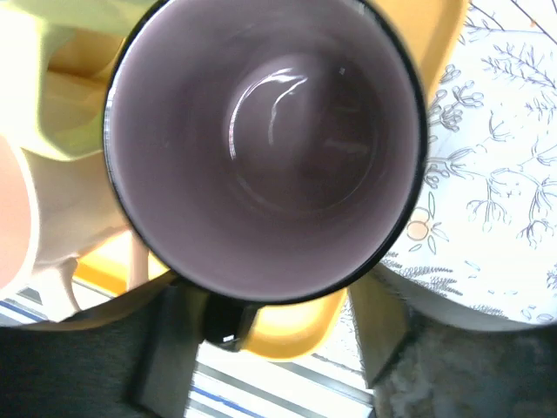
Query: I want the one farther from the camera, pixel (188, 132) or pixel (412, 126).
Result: Pixel (188, 132).
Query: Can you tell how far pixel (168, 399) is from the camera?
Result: About 7.0 centimetres.
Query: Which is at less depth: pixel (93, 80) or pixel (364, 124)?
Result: Looks like pixel (364, 124).
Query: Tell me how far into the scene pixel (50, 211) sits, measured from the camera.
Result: 11.1 centimetres.
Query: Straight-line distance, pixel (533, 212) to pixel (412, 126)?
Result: I get 12.9 centimetres.
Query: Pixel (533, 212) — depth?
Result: I'd estimate 16.0 centimetres.
